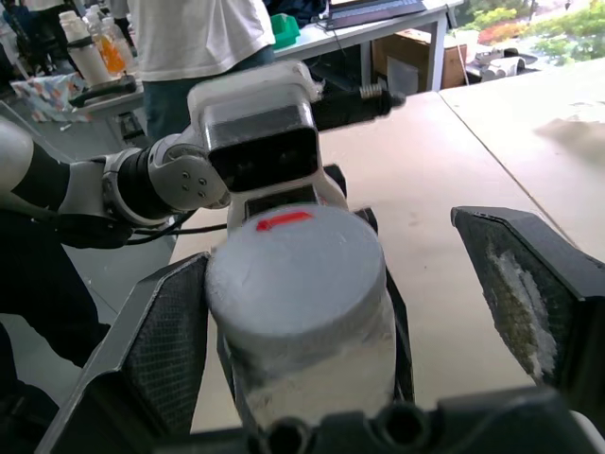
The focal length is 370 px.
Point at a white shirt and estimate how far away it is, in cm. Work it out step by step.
Location: (200, 38)
Endpoints: (136, 40), (274, 40)
Size in the image = 274 - 136 = 138 px
Actual size ≈ 34.8 cm
Depth = focal length · actual size / size in the image = 370 · 34.8 / 138 = 93.3 cm
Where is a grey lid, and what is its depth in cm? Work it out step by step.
Location: (295, 275)
Endpoints: (207, 296), (383, 259)
Size in the image = √((383 - 207)² + (296 - 259)²) = 180 px
Actual size ≈ 4.3 cm
Depth = focal length · actual size / size in the image = 370 · 4.3 / 180 = 8.8 cm
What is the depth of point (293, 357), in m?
0.083
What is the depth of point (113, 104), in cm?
106.7
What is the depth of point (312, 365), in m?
0.085
